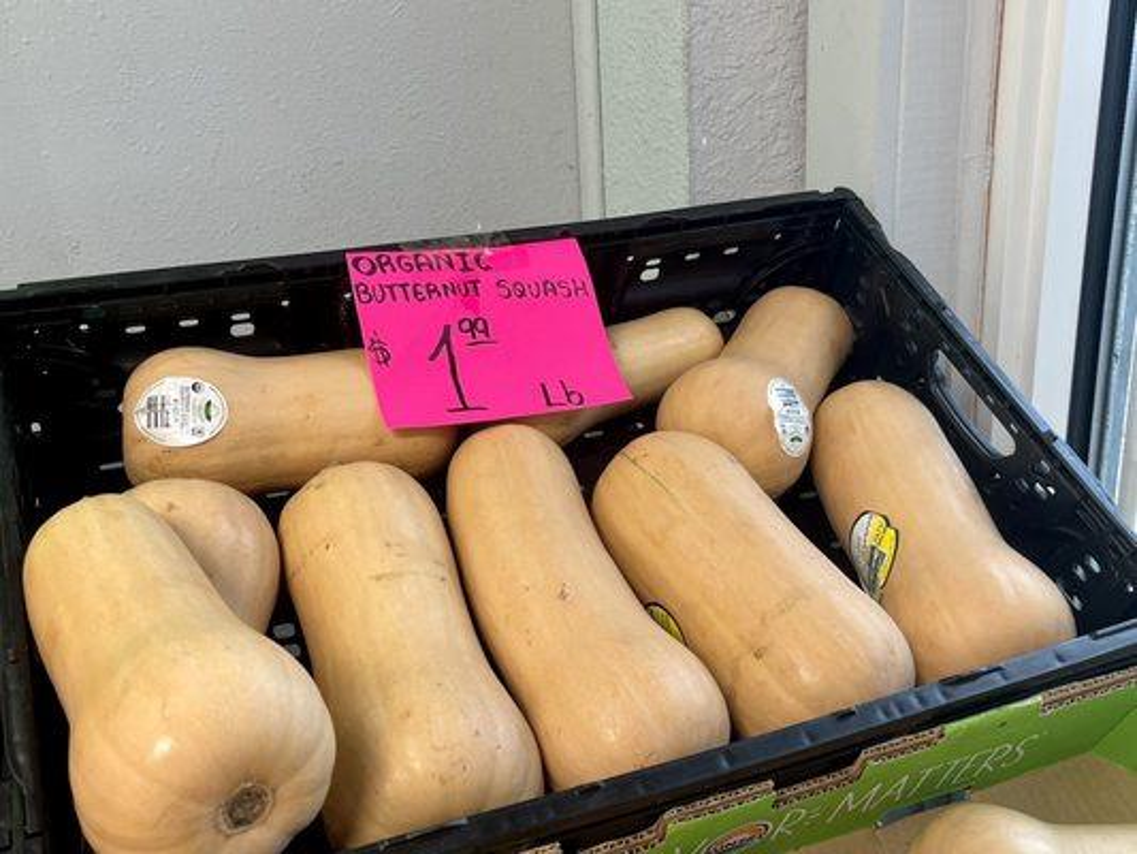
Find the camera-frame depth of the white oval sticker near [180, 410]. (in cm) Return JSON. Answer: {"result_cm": 106.1}
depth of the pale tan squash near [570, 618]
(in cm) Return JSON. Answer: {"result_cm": 98.7}
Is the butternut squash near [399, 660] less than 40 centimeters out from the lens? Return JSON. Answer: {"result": false}
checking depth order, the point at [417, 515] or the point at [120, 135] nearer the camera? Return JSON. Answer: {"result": "point at [417, 515]"}
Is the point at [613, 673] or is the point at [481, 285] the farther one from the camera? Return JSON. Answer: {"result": "point at [481, 285]"}
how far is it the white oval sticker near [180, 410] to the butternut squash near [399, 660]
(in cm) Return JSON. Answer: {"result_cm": 21.5}
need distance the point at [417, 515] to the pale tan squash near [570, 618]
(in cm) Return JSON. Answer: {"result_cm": 11.7}
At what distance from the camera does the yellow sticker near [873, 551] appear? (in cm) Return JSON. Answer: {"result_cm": 107.9}
